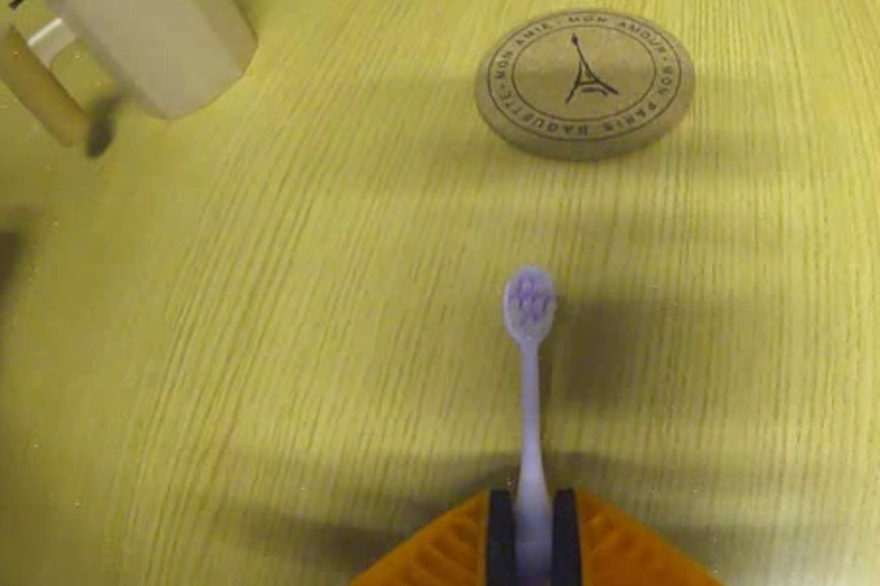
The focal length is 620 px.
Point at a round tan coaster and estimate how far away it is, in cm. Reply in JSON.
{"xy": [587, 76], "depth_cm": 24.8}
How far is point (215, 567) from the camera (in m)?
0.17
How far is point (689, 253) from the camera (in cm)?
20.2
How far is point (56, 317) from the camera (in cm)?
23.0
